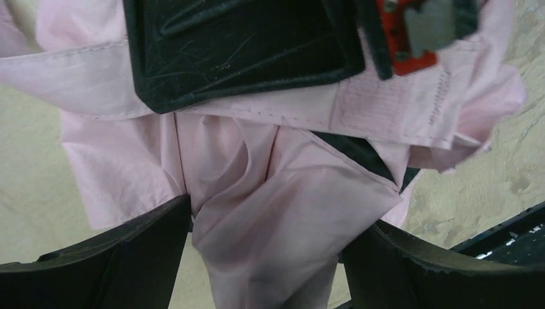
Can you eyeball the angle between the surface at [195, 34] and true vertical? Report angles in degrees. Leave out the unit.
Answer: 56
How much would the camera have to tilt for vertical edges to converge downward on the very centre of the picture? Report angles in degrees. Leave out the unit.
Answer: 21
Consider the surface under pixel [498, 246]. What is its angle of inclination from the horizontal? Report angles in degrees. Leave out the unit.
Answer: 14
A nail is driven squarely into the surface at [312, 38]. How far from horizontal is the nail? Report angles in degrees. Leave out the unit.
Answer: 50
